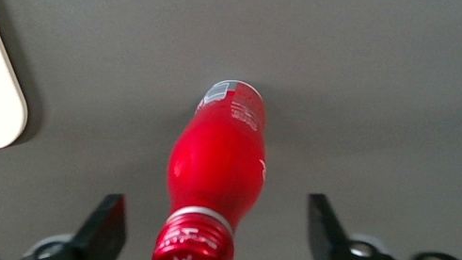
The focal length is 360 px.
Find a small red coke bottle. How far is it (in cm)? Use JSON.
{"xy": [216, 167], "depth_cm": 14.9}
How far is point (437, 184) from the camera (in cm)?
29.7
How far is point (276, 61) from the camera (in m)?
0.280
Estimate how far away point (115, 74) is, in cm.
28.5
